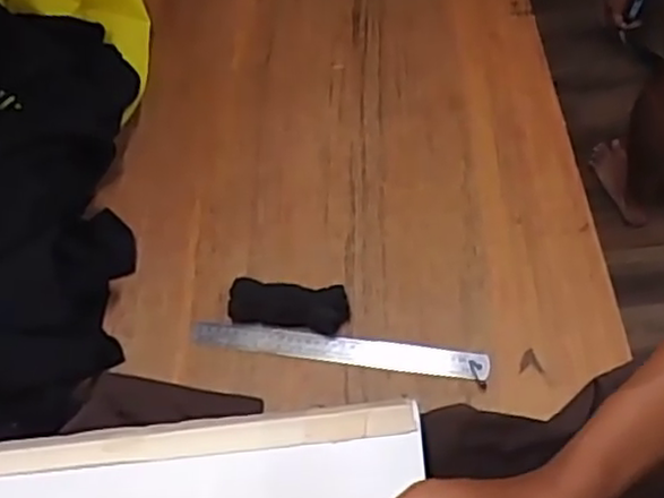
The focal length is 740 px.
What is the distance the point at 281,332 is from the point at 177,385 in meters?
0.120

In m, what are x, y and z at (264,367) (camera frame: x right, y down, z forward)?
(-0.067, 0.125, 0.831)

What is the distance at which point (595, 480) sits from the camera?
408 mm

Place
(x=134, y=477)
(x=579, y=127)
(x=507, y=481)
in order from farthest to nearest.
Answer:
(x=579, y=127) → (x=134, y=477) → (x=507, y=481)

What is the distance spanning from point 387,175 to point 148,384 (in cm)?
36.7

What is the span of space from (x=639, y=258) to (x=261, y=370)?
1179 mm

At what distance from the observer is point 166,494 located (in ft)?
1.986

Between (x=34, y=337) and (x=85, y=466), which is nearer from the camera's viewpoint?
(x=85, y=466)

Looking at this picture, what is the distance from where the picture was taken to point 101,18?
3.658 ft

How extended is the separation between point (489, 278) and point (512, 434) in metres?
0.211

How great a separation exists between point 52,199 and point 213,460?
473mm

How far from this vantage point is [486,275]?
85.8 cm

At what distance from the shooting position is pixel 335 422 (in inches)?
24.33

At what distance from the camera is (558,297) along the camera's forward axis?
0.828m

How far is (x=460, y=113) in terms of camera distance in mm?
983

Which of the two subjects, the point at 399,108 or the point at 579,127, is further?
the point at 579,127

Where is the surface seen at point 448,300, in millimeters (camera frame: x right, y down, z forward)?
(137, 58, 850)

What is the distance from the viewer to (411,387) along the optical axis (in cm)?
79.8

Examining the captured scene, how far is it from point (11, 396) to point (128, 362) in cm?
11.7

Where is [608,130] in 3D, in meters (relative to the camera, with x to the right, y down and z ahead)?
(0.742, -0.316, 1.887)

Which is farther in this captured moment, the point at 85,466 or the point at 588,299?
the point at 588,299

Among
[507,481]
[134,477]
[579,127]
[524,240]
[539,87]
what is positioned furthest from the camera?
[579,127]

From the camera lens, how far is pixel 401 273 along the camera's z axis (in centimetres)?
87.4
